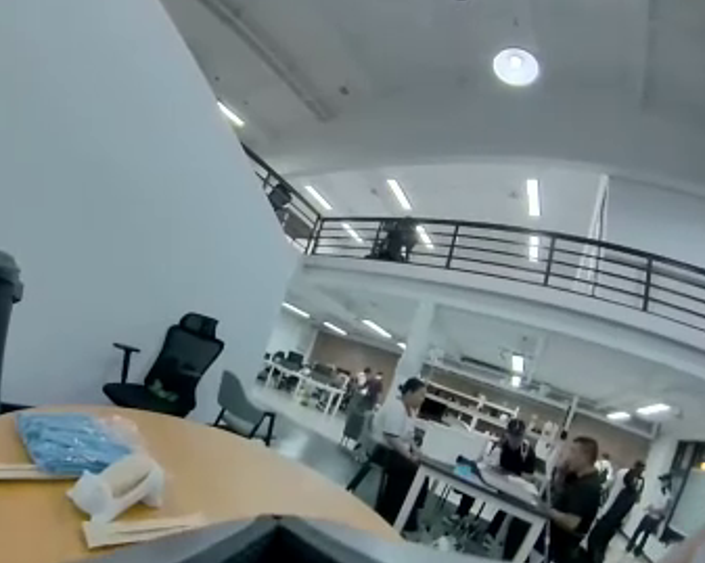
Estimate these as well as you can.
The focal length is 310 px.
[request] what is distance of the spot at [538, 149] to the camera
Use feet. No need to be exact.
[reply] 15 ft
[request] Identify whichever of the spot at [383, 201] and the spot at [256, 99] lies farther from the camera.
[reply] the spot at [383, 201]
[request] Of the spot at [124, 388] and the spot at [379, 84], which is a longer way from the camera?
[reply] the spot at [379, 84]
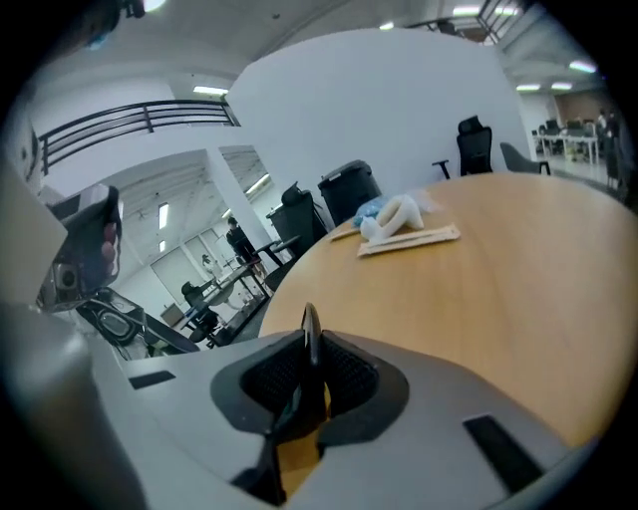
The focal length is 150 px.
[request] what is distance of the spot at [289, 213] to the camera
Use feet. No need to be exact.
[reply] 5 ft
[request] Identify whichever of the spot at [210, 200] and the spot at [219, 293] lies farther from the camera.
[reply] the spot at [210, 200]
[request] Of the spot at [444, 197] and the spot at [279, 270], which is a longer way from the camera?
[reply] the spot at [279, 270]
